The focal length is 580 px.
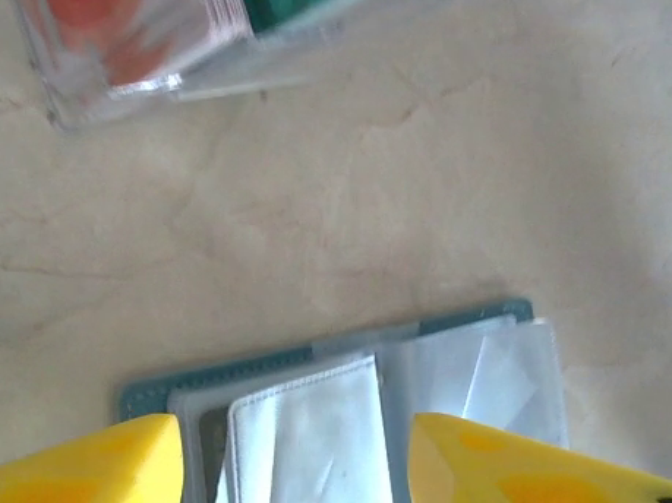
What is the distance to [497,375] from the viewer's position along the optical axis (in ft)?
0.690

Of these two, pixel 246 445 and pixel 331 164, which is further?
pixel 331 164

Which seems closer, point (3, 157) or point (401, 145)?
point (3, 157)

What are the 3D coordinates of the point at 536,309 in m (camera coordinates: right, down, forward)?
(0.080, 0.023, 0.238)

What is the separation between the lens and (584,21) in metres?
0.269

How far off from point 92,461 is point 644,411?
0.889 feet

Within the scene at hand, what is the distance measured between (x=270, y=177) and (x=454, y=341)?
0.085m

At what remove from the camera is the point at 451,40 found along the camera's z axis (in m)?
0.220

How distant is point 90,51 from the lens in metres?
0.124

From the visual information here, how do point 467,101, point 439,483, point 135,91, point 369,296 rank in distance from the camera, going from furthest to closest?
point 467,101, point 369,296, point 135,91, point 439,483

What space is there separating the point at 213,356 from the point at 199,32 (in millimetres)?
89

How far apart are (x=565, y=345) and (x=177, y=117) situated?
0.598 ft

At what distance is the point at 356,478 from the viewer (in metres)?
0.170

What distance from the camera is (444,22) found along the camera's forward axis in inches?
8.59

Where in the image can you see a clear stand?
(72, 94)

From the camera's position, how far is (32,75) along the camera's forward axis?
13.6 centimetres

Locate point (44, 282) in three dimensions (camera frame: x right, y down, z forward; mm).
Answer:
(-72, 8, 136)

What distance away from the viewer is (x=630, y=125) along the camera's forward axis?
28.4 cm
